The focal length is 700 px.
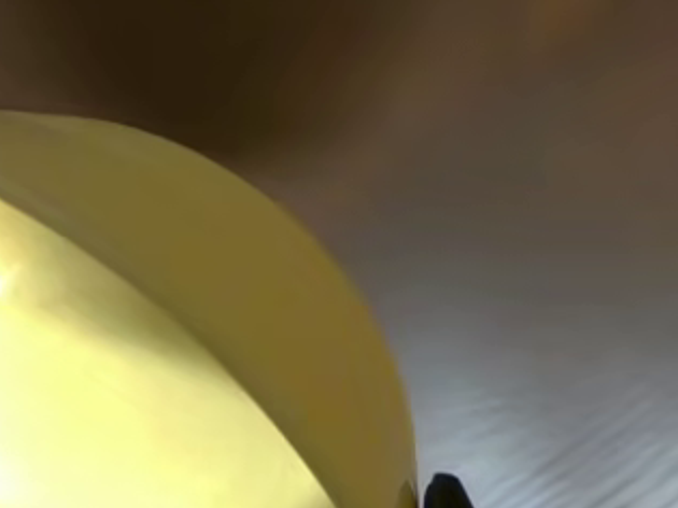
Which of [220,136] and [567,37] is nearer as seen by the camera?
[567,37]

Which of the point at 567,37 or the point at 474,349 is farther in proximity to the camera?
the point at 474,349

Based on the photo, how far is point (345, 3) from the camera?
0.707 ft

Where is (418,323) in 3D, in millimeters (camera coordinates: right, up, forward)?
(27, -23, 232)

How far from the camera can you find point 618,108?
0.21 meters

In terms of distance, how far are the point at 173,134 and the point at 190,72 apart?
0.068 feet

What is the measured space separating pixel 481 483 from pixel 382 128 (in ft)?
0.42

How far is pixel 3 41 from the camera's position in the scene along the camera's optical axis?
0.24m

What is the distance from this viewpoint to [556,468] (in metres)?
0.23

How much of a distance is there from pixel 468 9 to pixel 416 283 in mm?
86

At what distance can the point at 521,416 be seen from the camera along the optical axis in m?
0.23

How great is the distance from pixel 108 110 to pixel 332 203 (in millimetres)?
79

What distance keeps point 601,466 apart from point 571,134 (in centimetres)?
11.3

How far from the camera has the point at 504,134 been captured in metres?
0.21

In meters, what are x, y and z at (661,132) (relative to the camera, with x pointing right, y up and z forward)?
(0.099, 0.037, 0.206)

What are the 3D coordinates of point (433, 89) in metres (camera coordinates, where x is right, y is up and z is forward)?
(0.030, 0.051, 0.216)

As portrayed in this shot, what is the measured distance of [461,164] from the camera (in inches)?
8.62

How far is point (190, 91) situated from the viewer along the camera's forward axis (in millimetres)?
230

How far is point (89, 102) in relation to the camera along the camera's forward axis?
0.24m

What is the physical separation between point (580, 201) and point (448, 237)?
4.3cm
